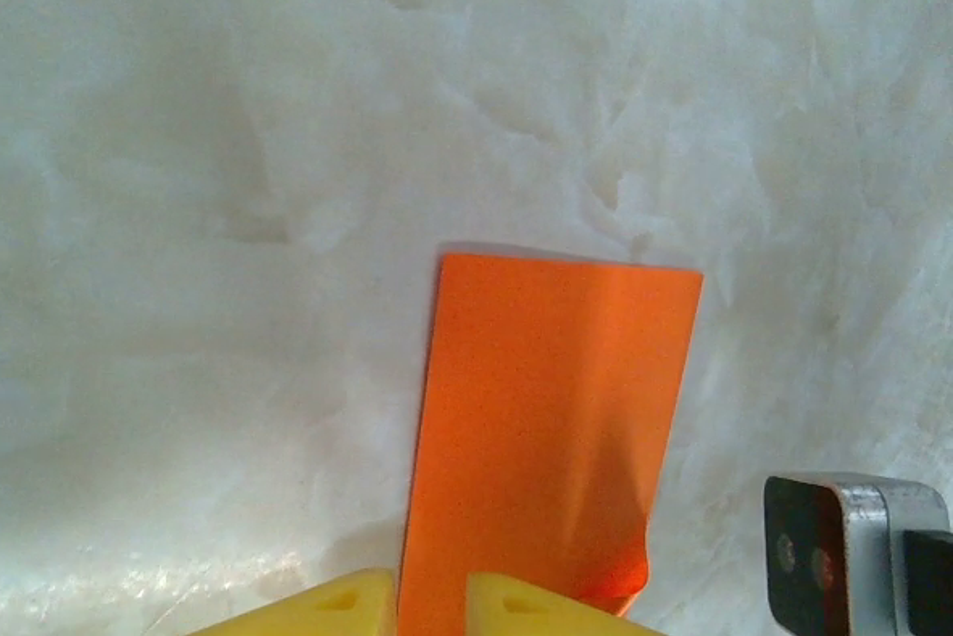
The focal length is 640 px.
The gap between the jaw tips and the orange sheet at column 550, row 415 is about 8 cm.
